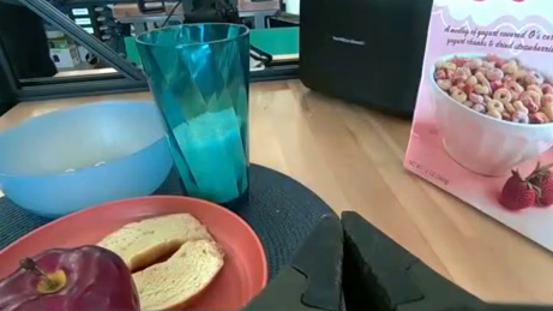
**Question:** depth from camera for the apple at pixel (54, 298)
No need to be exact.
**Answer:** 0.17m

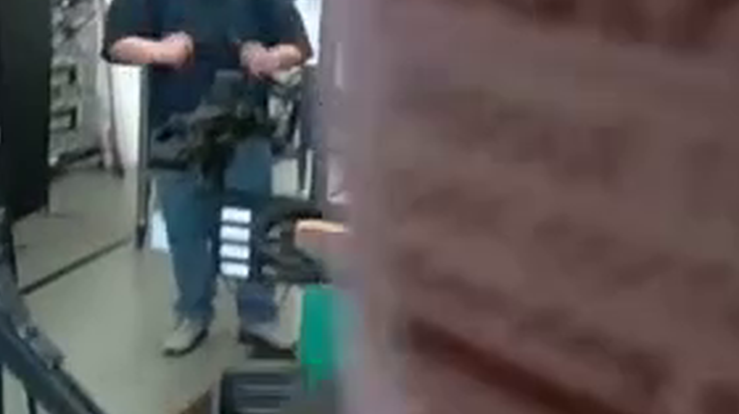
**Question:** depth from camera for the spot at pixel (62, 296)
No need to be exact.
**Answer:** 3.57m

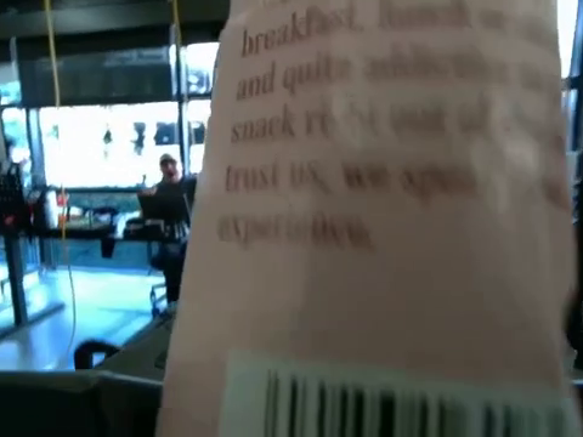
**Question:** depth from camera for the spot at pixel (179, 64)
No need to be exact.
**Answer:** 3.44m

